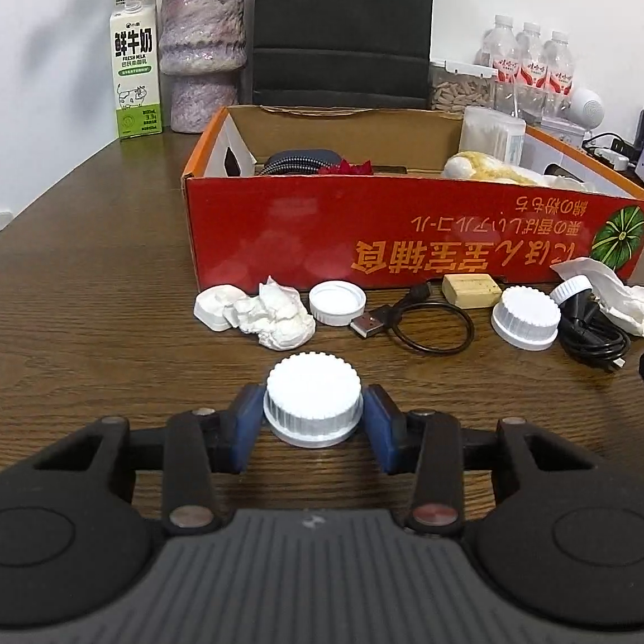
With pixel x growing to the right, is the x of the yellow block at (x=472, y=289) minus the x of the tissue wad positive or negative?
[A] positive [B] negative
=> A
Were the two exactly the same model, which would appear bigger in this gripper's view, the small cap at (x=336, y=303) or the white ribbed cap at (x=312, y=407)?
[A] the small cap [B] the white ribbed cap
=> B
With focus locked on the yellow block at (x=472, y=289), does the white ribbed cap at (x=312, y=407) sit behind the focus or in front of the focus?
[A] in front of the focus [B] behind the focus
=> A
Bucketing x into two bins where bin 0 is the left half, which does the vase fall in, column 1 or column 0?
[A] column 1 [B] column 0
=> B
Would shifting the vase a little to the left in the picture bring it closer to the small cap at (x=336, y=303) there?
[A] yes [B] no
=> B
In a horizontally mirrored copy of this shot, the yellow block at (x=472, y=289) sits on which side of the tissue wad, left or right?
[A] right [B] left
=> B
